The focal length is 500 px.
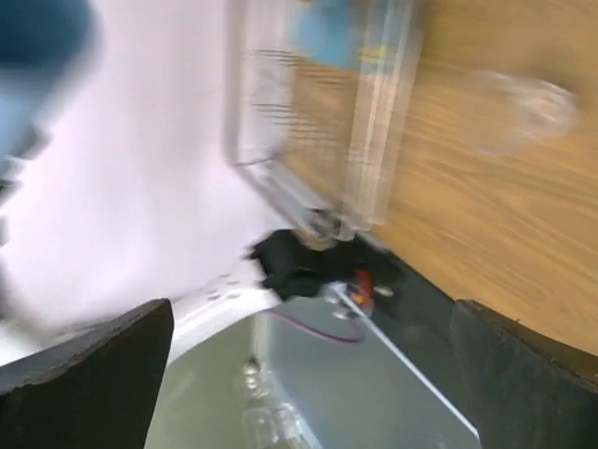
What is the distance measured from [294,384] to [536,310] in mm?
643

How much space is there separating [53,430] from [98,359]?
17 millimetres

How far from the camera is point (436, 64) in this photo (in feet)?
1.698

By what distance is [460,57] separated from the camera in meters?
0.487

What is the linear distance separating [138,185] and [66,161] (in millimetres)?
119

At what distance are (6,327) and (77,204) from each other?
373mm

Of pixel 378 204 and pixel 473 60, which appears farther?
pixel 378 204

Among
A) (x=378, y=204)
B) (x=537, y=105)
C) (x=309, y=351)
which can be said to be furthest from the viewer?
(x=309, y=351)

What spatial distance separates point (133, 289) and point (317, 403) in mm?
405

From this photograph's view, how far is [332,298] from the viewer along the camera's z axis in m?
0.800

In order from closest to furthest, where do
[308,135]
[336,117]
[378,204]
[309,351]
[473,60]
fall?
[473,60]
[378,204]
[336,117]
[308,135]
[309,351]

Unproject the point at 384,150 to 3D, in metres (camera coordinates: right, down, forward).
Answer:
(0.108, -0.093, 0.620)

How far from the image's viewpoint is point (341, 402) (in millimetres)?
837

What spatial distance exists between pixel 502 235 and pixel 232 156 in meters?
0.464

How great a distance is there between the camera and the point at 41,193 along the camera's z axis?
2.567ft

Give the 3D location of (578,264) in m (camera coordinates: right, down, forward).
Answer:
(0.237, 0.034, 0.410)

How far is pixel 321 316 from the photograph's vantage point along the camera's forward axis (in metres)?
0.847

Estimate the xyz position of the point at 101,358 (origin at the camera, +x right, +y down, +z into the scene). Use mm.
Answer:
(-38, 26, 96)

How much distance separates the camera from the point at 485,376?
0.392 ft

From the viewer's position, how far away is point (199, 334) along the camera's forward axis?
624 mm

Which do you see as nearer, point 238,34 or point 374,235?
point 374,235

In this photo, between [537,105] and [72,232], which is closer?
[537,105]

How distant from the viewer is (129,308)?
3.136 ft
